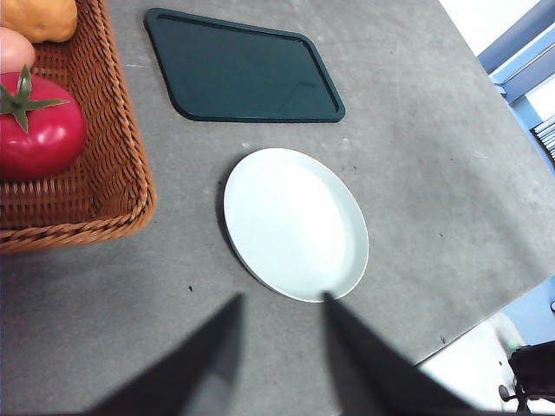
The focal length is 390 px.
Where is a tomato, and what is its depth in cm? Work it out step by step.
Location: (39, 130)
Opposite edges: (43, 78), (43, 178)
Span in the image = 178 - 78 = 100 px
Actual span: about 7.5 cm
Distance from the camera = focal length * actual span / span in the image = 390 * 7.5 / 100 = 29.2 cm
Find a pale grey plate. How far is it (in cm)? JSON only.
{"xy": [295, 221], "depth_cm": 44.7}
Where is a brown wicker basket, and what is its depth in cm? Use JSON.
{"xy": [117, 147], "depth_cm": 32.3}
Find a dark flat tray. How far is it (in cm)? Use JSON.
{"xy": [244, 70], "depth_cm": 52.5}
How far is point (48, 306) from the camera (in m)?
0.29
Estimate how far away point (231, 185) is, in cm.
41.3
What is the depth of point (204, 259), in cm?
37.3
